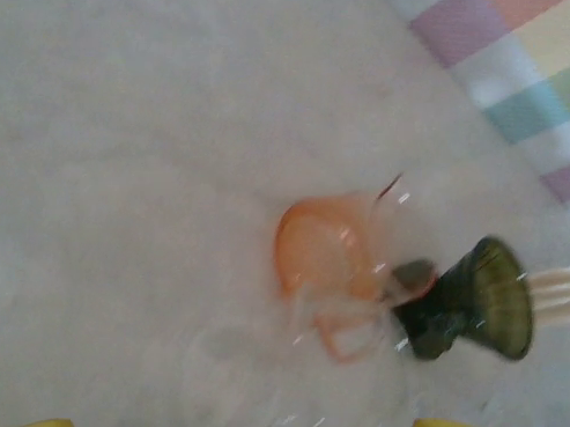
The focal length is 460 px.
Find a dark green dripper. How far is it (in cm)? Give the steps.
Location: (496, 301)
Opposite edges: (425, 359), (525, 280)
Apparent size = √((525 − 425)² + (359 − 280)²) = 127 px
Real size ≈ 11.4 cm
Distance = focal length × real size ÷ apparent size = 460 × 11.4 ÷ 127 = 41.3 cm
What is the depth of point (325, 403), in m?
0.345
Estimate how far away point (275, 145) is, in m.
0.368
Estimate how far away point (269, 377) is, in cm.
31.8
